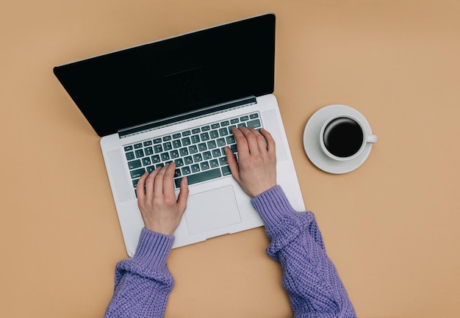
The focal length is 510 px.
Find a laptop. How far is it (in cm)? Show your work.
Position in the image: (184, 121)
Endpoints: (155, 42), (225, 233)
Span in the image = √((225 - 155)² + (233 - 42)²) = 203 px
Physical span ≈ 39.8 cm
Depth = focal length × physical span / span in the image = 510 × 39.8 / 203 = 100.0 cm
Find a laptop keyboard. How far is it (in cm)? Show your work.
Position in the image: (189, 150)
Endpoints: (128, 167), (261, 127)
Span in the image = √((261 - 128)² + (167 - 127)²) = 139 px
Physical span ≈ 27.2 cm
Depth = focal length × physical span / span in the image = 510 × 27.2 / 139 = 99.8 cm
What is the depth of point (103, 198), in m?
1.038
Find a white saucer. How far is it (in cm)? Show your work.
Position in the image: (315, 140)
Endpoints: (324, 106), (340, 173)
Span in the image = √((340 - 324)² + (173 - 106)²) = 69 px
Physical span ≈ 13.5 cm
Depth = focal length × physical span / span in the image = 510 × 13.5 / 69 = 99.8 cm
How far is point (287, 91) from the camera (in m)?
1.032
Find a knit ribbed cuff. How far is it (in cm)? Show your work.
Position in the image: (272, 206)
Endpoints: (270, 189), (275, 228)
Span in the image = √((275 - 270)² + (228 - 189)²) = 39 px
Physical span ≈ 7.6 cm
Depth = focal length × physical span / span in the image = 510 × 7.6 / 39 = 99.4 cm
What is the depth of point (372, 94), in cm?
102.9
